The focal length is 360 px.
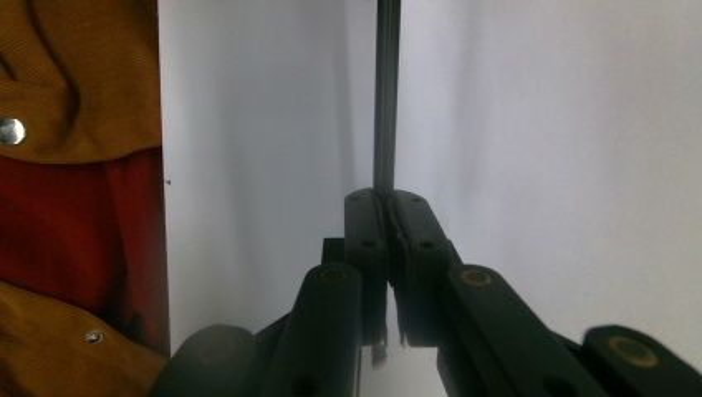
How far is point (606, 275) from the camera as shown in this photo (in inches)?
5.82

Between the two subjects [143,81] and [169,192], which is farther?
[143,81]

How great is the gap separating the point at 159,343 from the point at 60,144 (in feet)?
0.42

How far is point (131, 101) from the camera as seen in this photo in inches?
8.18

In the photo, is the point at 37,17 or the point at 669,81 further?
the point at 37,17

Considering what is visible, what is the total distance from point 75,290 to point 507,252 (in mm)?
232

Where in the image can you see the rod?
[384, 91]

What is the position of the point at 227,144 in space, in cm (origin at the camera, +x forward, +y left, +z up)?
(15.4, 5.3, 2.3)

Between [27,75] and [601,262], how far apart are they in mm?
289

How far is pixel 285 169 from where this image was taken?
0.504 ft

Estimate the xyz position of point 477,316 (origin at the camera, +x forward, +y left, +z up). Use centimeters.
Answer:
(5.8, -2.1, -1.9)

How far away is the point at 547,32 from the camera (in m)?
0.14

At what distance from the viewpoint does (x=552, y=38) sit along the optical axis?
0.14 meters

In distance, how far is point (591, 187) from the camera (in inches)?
5.75

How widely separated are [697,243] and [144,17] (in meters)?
0.30

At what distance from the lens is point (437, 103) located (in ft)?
0.49

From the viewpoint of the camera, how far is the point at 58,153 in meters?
0.19

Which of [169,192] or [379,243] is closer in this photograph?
[379,243]
